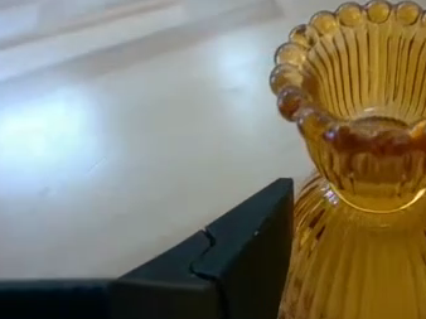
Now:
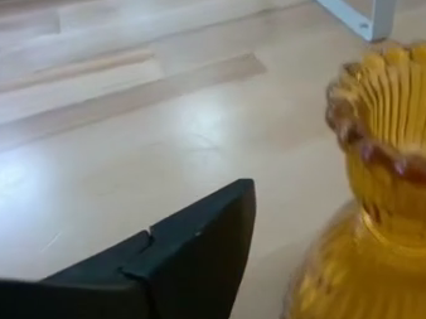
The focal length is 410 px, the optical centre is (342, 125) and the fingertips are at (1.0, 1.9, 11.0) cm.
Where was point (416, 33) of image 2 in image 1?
out of view
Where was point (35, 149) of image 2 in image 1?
[79, 90]
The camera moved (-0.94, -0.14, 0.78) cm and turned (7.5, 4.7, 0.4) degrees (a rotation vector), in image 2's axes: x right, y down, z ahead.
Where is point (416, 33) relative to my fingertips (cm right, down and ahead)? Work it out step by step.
Match in image 1: out of view, so can't triangulate
Estimated depth ≈ 27.8 cm
Right of the camera = (x - centre x) * depth / focal length = (416 - 342) * 27.8 / 410 = 5.0 cm
Down from the camera = (y - centre y) * depth / focal length = (33 - 125) * 27.8 / 410 = -6.2 cm
From the fingertips = (right, down, depth) - fingertips = (5.0, -6.2, 27.8) - (1.0, 1.9, 11.0) = (4.0, -8.1, 16.8) cm
If I closed now, would that point be between the fingertips? no
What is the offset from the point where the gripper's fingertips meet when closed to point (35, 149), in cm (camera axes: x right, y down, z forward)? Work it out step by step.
Match in image 1: (79, 90)
Lens distortion: small
Corrected for the turn = (79, 90) rotated by (-7.5, -4.7, -0.4) degrees = (29, 145)
Parallax in x = 29 - 35 = -6 px, too small to triangulate
Estimated depth ≈ 19.1 cm
Right of the camera ≈ -14.5 cm
Down from the camera ≈ 1.1 cm
From the fingertips = (right, down, depth) - fingertips = (-14.5, 1.1, 19.1) - (1.0, 1.9, 11.0) = (-15.5, -0.8, 8.1) cm
If I closed now, would that point be between the fingertips? no
